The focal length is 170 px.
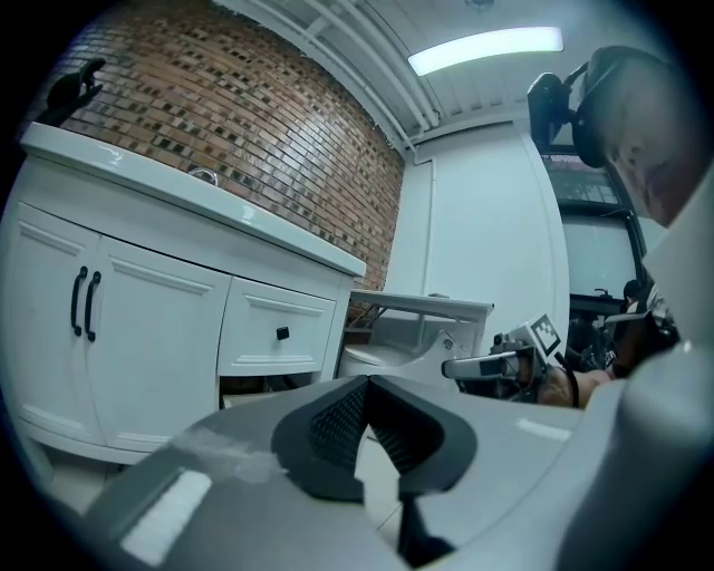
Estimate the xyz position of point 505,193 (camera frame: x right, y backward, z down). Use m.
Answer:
(1.178, -0.996, -0.760)

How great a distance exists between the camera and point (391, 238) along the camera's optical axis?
1525mm

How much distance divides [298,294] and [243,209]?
0.24 metres

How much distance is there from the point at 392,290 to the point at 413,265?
0.898ft

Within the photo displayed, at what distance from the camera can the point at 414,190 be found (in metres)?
1.54

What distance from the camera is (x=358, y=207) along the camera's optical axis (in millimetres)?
1204

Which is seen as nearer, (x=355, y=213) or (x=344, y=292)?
(x=344, y=292)

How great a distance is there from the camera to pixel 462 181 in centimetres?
125.0

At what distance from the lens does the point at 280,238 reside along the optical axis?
348 millimetres

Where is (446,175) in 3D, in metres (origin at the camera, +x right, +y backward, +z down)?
(0.849, -1.358, -1.094)

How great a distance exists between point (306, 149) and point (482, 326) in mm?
1326

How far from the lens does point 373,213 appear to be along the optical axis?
1325 mm

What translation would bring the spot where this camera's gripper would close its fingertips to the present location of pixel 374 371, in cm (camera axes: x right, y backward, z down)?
(5.8, -60.8, 33.2)

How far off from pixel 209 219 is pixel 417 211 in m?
1.59

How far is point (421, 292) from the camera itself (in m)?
1.27

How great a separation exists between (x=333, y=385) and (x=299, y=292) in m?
0.38

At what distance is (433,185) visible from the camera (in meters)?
1.41

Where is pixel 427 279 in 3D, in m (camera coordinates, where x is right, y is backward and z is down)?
(0.529, -1.253, -0.063)

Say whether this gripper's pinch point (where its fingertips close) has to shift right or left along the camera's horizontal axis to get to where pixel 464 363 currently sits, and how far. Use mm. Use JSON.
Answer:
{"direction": "right", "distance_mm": 138}

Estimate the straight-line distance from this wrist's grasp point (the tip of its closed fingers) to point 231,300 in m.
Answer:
0.34

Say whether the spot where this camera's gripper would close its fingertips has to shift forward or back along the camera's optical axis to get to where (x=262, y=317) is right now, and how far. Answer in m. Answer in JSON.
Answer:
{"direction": "forward", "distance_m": 0.252}

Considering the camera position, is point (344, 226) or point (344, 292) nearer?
point (344, 292)

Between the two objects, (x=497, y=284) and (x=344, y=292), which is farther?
(x=497, y=284)

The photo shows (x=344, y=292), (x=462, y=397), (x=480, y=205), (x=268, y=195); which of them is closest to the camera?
(x=462, y=397)

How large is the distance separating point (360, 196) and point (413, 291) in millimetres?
854

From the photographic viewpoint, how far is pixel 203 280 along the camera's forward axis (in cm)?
26.5

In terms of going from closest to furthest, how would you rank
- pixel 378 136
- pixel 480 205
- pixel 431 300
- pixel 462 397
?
1. pixel 462 397
2. pixel 431 300
3. pixel 480 205
4. pixel 378 136
